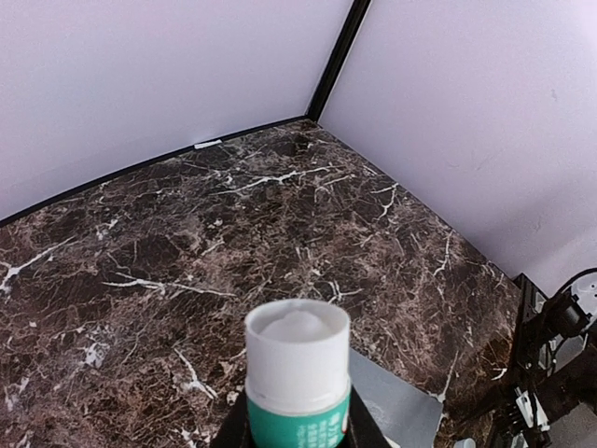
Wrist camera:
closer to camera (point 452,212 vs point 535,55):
point 535,55
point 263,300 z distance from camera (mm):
408
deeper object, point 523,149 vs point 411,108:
point 411,108
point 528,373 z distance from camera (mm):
442
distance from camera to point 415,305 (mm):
484
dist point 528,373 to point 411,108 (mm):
649
